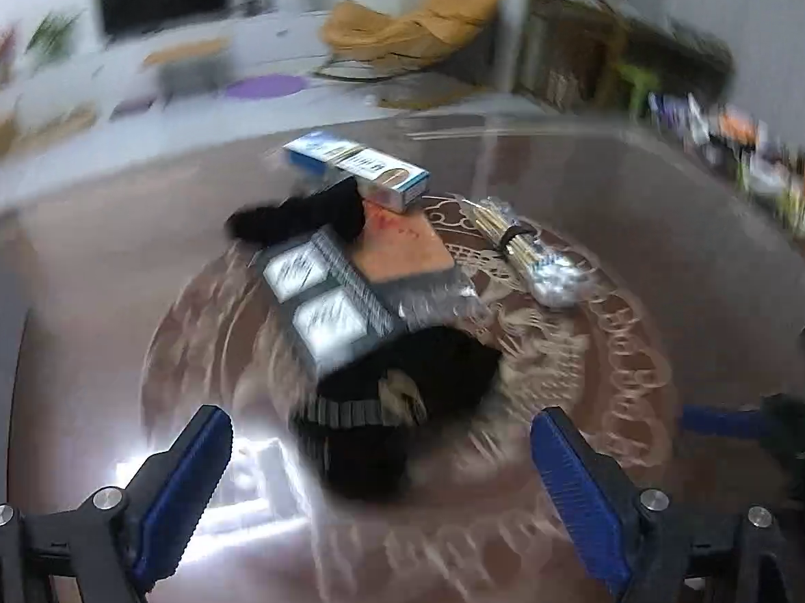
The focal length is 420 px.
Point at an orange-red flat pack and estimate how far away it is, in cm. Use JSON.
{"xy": [408, 245], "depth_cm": 31.1}
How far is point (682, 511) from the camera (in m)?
0.060
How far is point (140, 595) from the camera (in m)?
0.048
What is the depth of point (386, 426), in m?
0.180
